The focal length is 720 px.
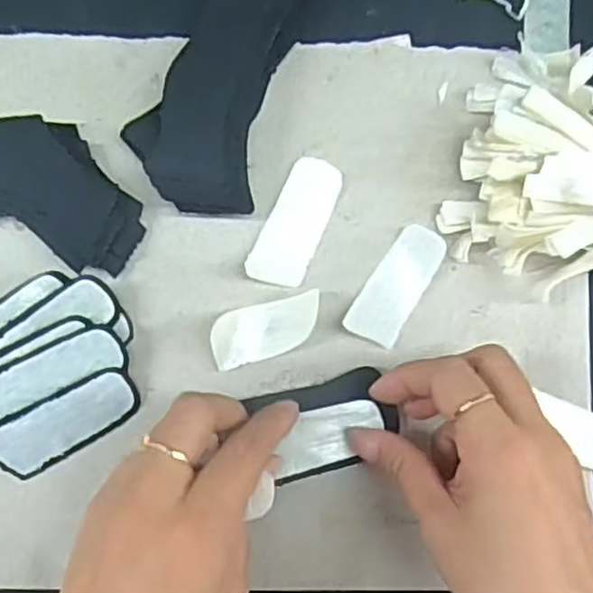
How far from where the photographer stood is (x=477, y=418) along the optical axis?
283 mm

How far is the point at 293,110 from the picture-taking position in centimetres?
36.9

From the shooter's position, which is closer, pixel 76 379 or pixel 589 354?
pixel 76 379

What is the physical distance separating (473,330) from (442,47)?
14.7 cm

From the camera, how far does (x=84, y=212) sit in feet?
1.10

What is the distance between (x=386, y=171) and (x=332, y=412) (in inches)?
4.93

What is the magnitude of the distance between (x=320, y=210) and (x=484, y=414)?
0.13m

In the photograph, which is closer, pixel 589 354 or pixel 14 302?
pixel 14 302

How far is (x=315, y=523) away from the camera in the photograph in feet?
1.13

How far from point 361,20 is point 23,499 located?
0.29 metres

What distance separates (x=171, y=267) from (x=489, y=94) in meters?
0.18

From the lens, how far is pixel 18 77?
355mm

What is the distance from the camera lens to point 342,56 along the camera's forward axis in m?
0.38

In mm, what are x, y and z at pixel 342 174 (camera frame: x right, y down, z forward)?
(22, -61, 365)

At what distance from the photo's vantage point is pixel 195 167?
13.06 inches

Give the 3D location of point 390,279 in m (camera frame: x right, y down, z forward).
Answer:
(0.046, -0.008, 0.360)

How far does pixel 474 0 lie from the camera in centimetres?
39.0

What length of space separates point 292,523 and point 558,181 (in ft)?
0.65

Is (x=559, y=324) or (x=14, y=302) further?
(x=559, y=324)

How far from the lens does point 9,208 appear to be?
1.115ft

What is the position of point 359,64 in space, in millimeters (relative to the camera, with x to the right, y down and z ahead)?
(32, -118, 376)
